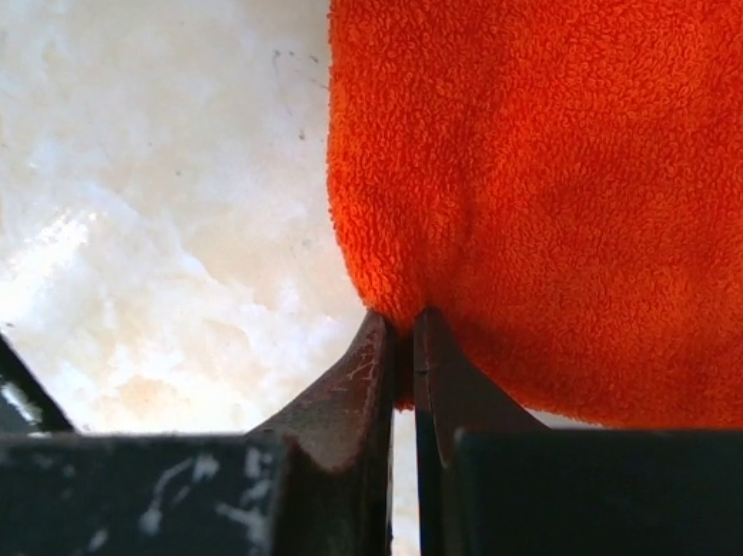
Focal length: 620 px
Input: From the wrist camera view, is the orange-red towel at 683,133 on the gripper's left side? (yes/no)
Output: no
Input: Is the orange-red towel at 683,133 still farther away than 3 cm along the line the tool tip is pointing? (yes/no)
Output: no
